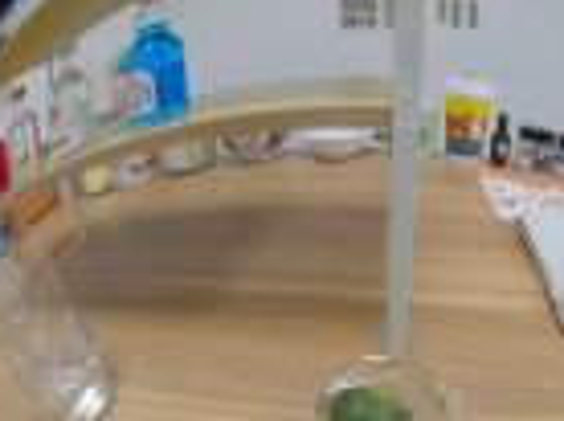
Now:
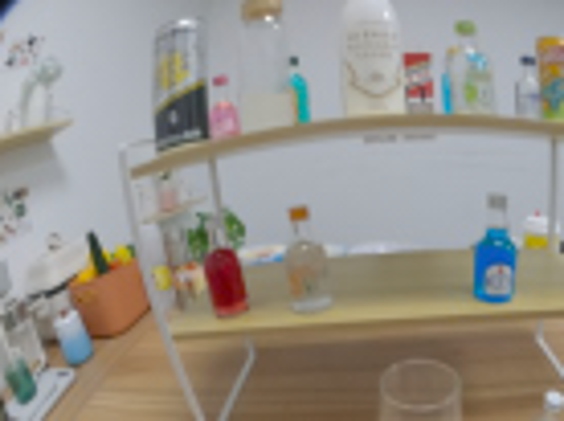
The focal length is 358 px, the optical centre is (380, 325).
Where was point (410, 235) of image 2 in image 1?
hidden
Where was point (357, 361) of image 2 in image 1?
[152, 235]
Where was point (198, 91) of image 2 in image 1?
out of view
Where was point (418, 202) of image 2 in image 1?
hidden
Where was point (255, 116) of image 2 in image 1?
out of view
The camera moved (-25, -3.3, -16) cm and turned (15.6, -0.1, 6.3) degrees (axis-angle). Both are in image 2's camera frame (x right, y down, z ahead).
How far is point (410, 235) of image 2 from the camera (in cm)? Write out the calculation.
Match in image 1: hidden, so can't triangulate
Depth ≈ 210.3 cm
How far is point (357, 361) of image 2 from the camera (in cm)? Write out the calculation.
Match in image 1: (152, 235)
Lens distortion: too large to triangulate
Depth ≈ 53.7 cm
